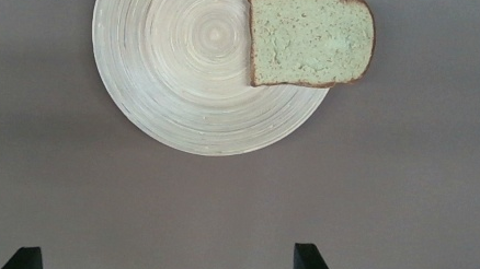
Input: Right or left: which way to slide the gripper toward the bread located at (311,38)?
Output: right
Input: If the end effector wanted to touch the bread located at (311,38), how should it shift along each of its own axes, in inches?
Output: 5.6 inches right, 3.8 inches up, 13.4 inches forward
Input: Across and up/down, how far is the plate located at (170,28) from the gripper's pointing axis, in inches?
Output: 1.0 inches left, 4.3 inches up
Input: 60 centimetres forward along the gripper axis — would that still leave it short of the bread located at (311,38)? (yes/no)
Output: no
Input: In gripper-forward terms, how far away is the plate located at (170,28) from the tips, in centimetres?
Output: 38.5 centimetres
